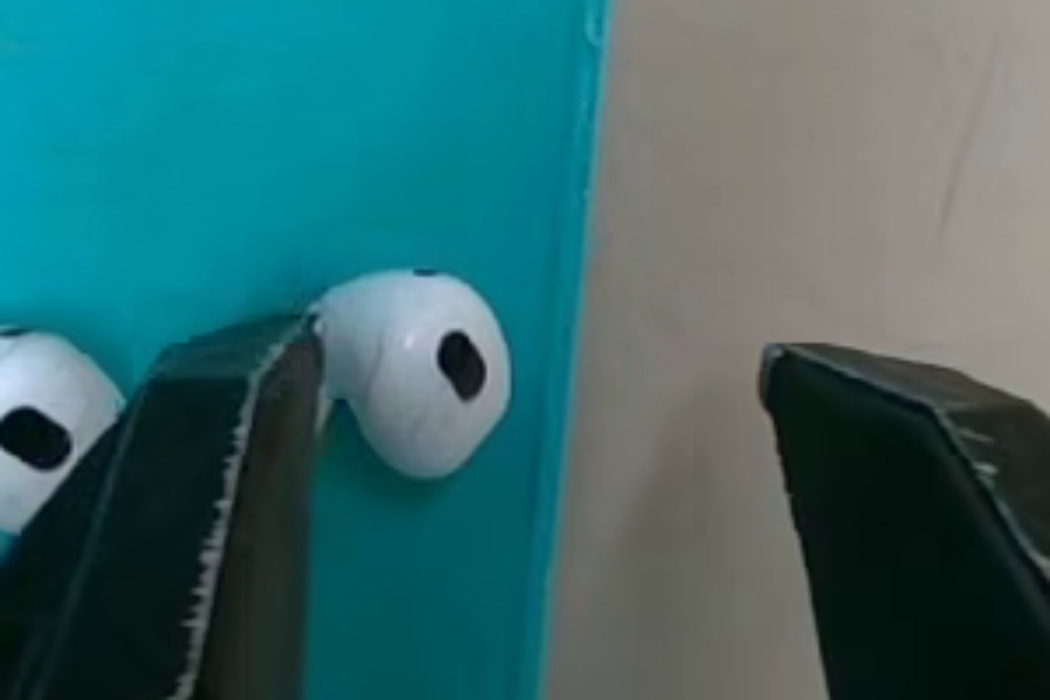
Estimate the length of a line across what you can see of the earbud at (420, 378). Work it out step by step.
Physical span ~ 1.8 cm
Edge pixels: (397, 271), (442, 476)
Apparent span = sqrt((442 - 397)**2 + (476 - 271)**2) = 210 px
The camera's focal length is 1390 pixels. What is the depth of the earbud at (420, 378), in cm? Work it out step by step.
Depth = focal length * physical span / apparent span = 1390 * 1.8 / 210 = 11.9 cm
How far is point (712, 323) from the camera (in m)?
0.125
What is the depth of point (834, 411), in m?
0.095
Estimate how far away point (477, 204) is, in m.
0.121
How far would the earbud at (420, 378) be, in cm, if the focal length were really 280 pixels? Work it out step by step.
Depth = focal length * physical span / apparent span = 280 * 1.8 / 210 = 2.4 cm
